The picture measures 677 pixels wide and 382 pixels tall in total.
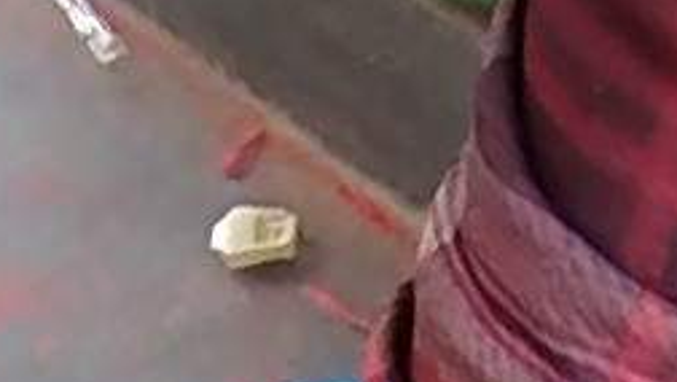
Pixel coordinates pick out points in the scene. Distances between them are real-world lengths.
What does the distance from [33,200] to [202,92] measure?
136mm

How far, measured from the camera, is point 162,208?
101.3 centimetres

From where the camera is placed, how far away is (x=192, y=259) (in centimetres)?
95.6

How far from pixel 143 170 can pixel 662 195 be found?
2.765ft

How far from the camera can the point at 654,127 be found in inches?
8.59

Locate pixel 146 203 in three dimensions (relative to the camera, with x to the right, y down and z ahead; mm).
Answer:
(-126, 8, 1021)

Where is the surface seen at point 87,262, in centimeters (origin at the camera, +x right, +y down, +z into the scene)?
(-15.8, 4.5, 97.8)

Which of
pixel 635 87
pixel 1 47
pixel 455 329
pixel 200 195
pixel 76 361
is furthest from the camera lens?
pixel 1 47

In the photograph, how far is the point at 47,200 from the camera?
1.03 metres

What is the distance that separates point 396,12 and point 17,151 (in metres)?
0.35

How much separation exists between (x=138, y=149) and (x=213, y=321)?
0.625 ft

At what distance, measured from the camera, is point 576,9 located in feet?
0.75

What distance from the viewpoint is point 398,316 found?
282mm

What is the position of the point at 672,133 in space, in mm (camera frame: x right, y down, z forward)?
(48, -8, 216)

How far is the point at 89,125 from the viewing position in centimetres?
107.9

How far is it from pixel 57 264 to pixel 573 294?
78.5cm

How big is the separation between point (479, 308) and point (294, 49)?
2.202ft

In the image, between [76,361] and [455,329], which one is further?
[76,361]

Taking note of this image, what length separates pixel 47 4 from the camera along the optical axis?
1.23 meters

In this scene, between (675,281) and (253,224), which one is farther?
(253,224)

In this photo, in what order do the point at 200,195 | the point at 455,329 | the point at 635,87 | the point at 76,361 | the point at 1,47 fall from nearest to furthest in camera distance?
the point at 635,87, the point at 455,329, the point at 76,361, the point at 200,195, the point at 1,47

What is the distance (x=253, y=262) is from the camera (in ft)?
3.10

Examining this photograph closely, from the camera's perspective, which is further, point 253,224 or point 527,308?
point 253,224
